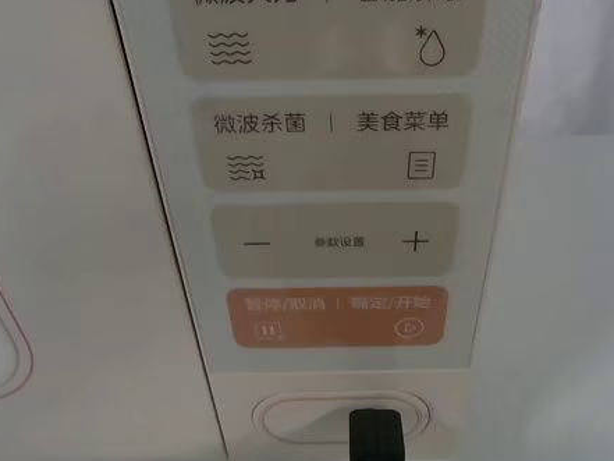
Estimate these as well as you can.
- real length of the button at (352, 238) (millimetres): 58
